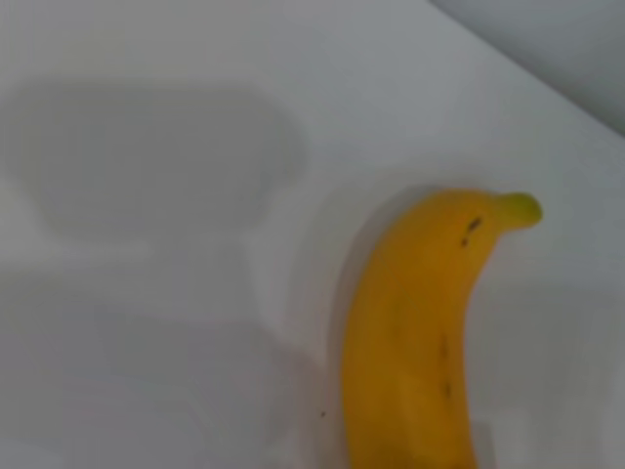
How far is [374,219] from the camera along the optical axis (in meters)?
0.21

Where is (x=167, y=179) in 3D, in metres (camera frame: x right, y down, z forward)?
(-0.042, -0.018, 0.183)

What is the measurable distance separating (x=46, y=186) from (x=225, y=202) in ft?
0.17

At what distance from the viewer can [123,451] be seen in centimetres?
15.9

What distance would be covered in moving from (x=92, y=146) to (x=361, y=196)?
0.09 meters

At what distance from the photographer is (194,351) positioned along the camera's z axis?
0.573ft

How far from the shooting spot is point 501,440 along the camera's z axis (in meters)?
0.23

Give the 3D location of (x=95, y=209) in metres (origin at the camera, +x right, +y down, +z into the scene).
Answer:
(-0.060, -0.008, 0.171)

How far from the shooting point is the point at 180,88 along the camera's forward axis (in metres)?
0.19

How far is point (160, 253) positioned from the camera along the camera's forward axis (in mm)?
176

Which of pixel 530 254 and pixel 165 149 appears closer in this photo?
pixel 165 149

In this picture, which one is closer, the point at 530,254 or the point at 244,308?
the point at 244,308

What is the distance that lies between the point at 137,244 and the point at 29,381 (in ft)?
0.15

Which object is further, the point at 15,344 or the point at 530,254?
the point at 530,254

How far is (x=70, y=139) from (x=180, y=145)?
32 millimetres

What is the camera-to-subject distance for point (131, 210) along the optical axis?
175 millimetres

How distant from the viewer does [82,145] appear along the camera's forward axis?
174mm

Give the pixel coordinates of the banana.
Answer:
(415, 333)
